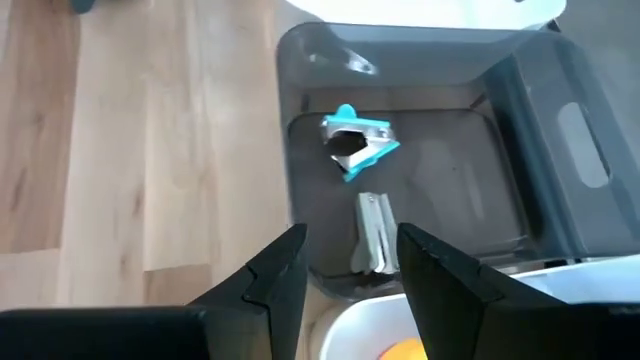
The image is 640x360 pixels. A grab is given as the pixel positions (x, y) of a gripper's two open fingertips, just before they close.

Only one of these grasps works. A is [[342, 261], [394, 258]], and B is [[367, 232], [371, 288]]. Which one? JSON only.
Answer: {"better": "A", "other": "finger_hits_object"}

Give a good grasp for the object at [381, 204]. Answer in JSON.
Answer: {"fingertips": [[340, 234], [400, 235]]}

